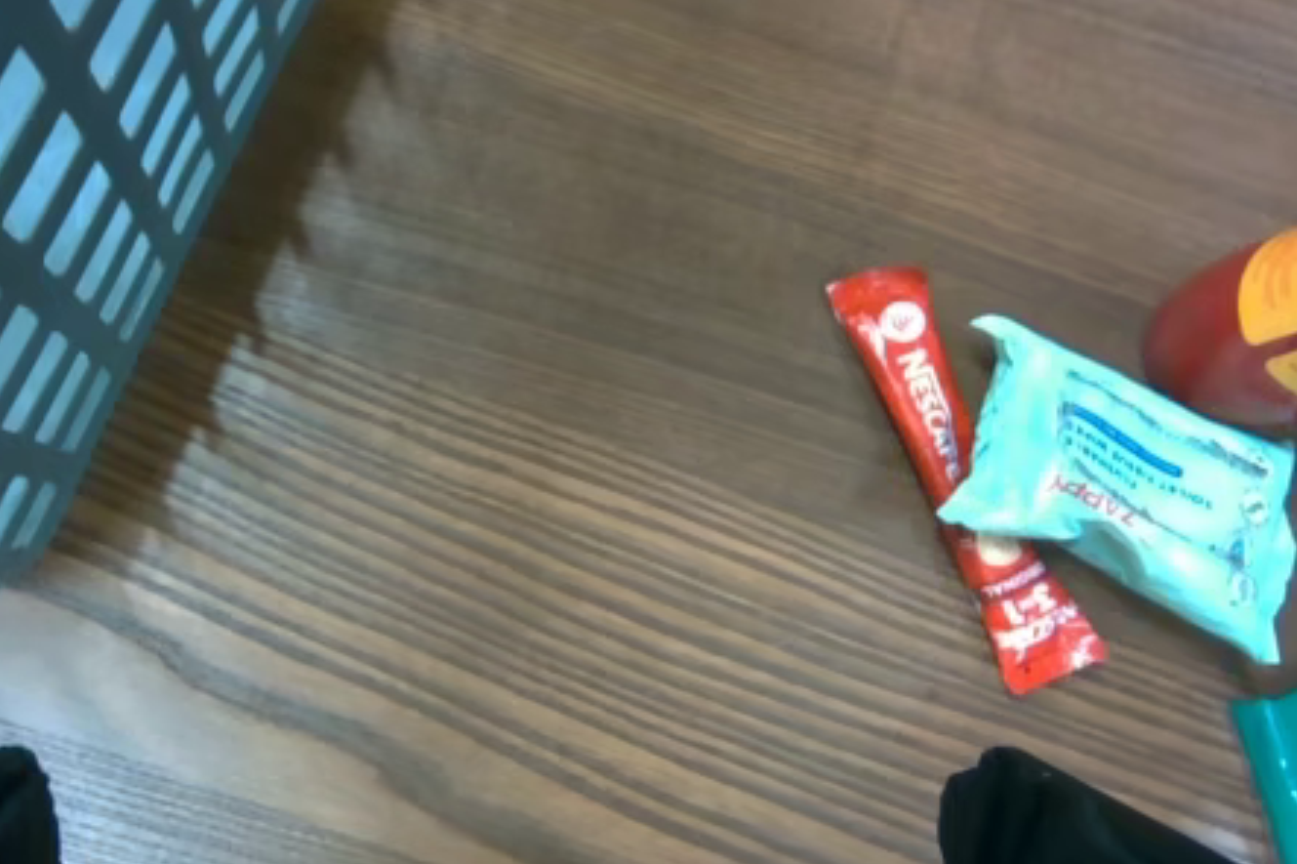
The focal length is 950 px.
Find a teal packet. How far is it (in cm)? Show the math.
Pixel: (1114, 475)
Edges: (979, 421), (1292, 561)
Size in pixels = sqrt((1292 - 979)^2 + (561 - 421)^2) = 343 px
Physical size: about 11.1 cm
Distance = focal length * physical size / size in pixels = 950 * 11.1 / 343 = 30.7 cm
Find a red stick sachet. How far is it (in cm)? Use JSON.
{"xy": [1043, 634], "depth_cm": 31.7}
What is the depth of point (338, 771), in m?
0.309
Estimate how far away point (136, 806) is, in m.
0.304
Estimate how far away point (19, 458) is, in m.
0.257
